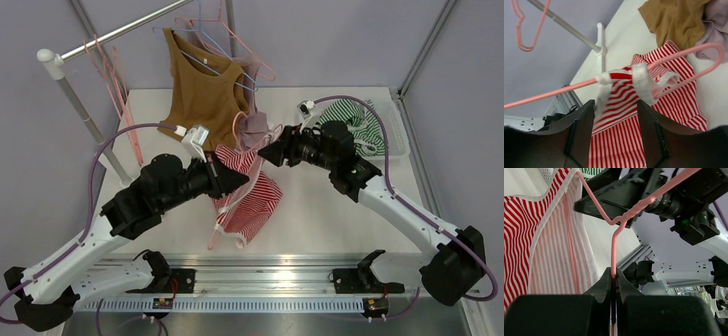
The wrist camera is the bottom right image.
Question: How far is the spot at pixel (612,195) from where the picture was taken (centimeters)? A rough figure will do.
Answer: 19 centimeters

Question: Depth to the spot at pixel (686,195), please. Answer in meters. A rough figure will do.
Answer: 0.22 meters

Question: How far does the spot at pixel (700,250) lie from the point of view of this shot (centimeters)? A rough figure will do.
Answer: 72 centimeters

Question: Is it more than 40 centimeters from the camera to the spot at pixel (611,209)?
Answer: no

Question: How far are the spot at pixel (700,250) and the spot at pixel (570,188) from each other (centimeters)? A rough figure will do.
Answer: 73 centimeters

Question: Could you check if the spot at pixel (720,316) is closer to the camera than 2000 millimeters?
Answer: yes

